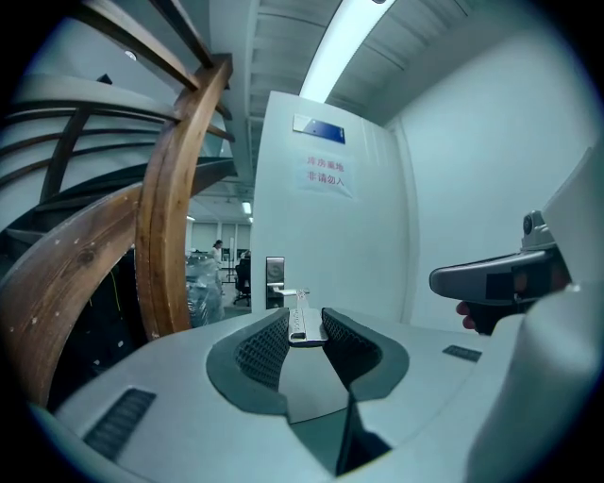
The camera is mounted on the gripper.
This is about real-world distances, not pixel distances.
Pixel [348, 285] and pixel [335, 113]: distance? Round it.
Answer: About 0.93 metres.
I want to know how far pixel [335, 113] is from the camera. Round it.
Answer: About 0.64 metres.
Quick one: depth of pixel [305, 176]? Round it.
Answer: About 0.58 metres.
